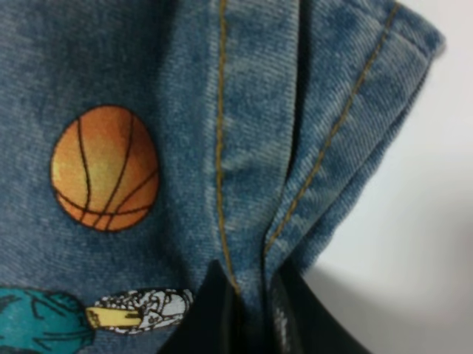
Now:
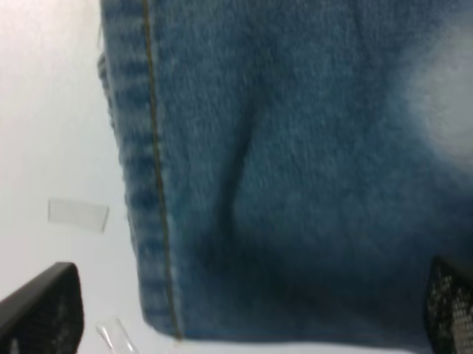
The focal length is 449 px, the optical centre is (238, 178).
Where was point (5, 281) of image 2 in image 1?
out of view
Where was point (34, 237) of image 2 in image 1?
out of view
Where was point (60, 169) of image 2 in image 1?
out of view
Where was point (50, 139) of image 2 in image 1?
out of view
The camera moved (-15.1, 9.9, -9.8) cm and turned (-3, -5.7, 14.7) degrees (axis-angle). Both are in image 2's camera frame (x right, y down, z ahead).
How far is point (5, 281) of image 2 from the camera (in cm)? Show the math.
Match in image 1: out of view, so can't triangulate
Estimated depth ≈ 24.9 cm
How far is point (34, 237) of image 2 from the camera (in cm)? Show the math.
Match in image 1: out of view, so can't triangulate
Estimated depth ≈ 24.3 cm
